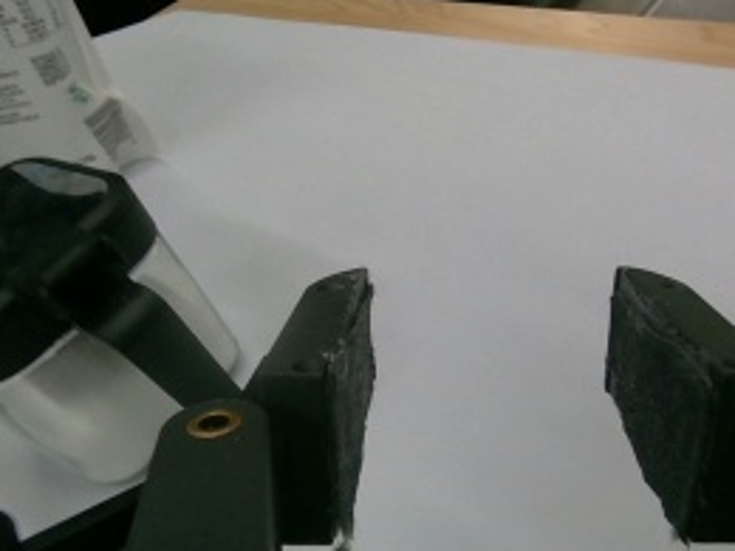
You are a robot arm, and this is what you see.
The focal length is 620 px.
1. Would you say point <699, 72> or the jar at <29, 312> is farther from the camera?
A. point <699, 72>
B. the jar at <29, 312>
A.
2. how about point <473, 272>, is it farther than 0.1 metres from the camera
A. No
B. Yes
B.
